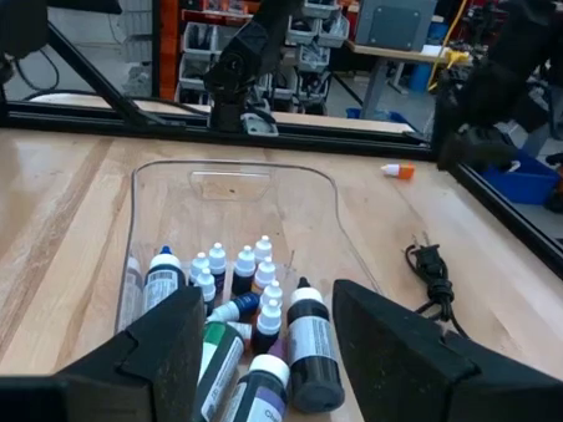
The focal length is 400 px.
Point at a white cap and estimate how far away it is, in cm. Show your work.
Pixel: (267, 362)
Edges: (253, 360), (289, 375)
Apparent span = sqrt((289 - 253)^2 + (375 - 360)^2) = 39 px
Actual span ≈ 2.5 cm
Depth = focal length * actual span / apparent span = 400 * 2.5 / 39 = 25.6 cm
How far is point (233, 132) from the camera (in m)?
0.634
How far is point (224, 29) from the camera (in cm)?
202.6
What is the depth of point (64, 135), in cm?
60.6
